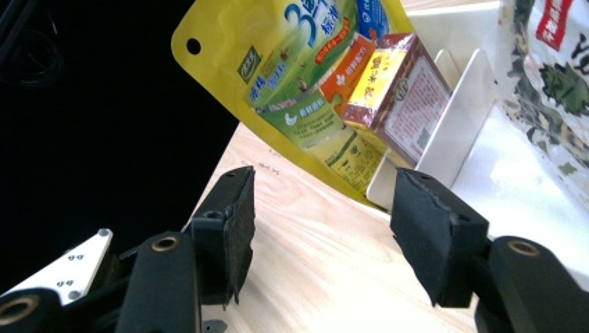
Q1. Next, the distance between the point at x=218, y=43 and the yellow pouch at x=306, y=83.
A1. 0.06 m

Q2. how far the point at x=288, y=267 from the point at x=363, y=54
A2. 0.23 m

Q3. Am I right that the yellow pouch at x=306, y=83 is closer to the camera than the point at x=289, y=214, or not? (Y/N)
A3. Y

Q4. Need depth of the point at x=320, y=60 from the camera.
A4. 0.17 m

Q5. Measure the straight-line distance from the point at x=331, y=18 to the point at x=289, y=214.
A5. 0.23 m

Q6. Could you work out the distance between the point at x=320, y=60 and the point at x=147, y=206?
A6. 1.01 m

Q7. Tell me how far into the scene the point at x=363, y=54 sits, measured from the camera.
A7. 0.19 m

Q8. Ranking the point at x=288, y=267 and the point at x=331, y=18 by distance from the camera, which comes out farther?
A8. the point at x=288, y=267

